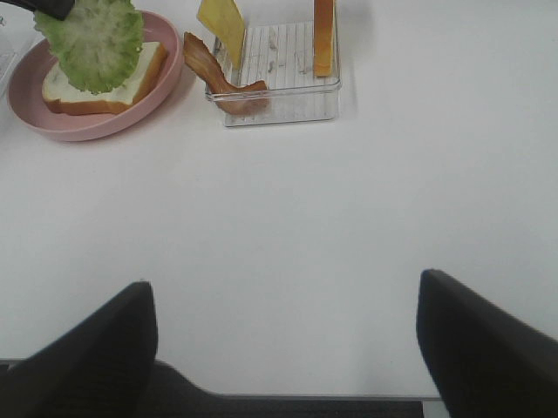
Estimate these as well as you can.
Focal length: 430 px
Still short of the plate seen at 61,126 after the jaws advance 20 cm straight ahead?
Yes
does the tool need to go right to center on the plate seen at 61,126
No
